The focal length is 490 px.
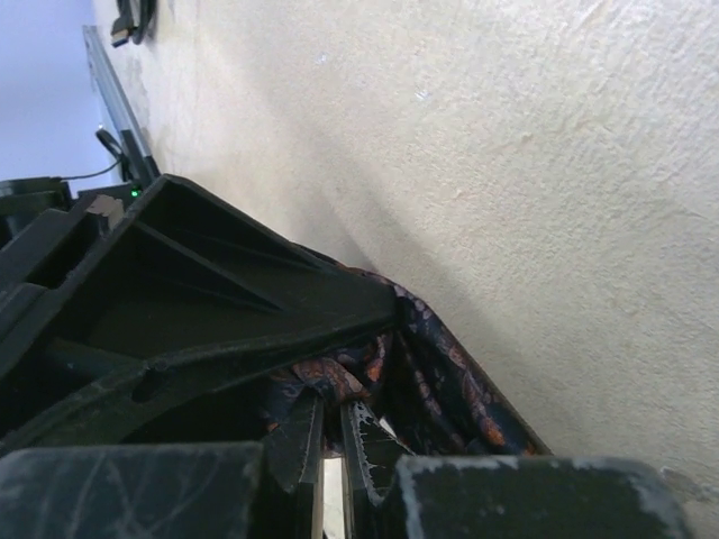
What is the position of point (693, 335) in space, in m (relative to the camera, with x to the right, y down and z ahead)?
(0.057, 0.011, 0.085)

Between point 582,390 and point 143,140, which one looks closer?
point 582,390

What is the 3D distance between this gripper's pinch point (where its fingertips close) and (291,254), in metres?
0.045

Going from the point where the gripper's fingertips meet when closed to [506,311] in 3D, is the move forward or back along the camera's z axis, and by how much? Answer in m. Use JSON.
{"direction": "back", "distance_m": 0.025}

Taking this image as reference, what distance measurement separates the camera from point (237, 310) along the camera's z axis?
0.130m

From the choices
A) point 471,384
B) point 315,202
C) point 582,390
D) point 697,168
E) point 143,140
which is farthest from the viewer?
point 143,140

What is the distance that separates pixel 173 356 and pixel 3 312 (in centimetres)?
3.6

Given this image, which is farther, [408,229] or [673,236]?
[408,229]

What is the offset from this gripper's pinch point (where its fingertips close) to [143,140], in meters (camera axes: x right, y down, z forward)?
(-0.216, -0.170, 0.348)

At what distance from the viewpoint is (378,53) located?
0.457 feet

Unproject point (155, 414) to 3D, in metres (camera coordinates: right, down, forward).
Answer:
(-0.045, 0.032, 0.104)

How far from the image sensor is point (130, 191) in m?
0.485

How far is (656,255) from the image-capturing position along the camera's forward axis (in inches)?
3.42

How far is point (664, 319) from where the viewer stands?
88mm

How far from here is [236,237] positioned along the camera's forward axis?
0.146 m

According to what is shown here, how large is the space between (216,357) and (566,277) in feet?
0.267

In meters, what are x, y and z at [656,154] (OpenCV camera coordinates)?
(0.050, -0.019, 0.083)

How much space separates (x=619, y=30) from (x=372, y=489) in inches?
3.30

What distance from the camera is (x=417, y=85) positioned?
12.8 cm

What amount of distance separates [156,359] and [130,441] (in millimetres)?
19

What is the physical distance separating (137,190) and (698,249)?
0.500 m

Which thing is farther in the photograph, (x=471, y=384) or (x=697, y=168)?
(x=471, y=384)

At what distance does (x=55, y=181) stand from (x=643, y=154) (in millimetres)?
485

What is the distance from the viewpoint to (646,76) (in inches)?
3.21

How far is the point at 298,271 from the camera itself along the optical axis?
5.84 inches

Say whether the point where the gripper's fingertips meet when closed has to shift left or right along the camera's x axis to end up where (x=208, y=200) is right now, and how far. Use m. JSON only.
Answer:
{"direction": "left", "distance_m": 0.037}

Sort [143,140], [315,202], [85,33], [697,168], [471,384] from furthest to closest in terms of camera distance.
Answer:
[85,33]
[143,140]
[315,202]
[471,384]
[697,168]
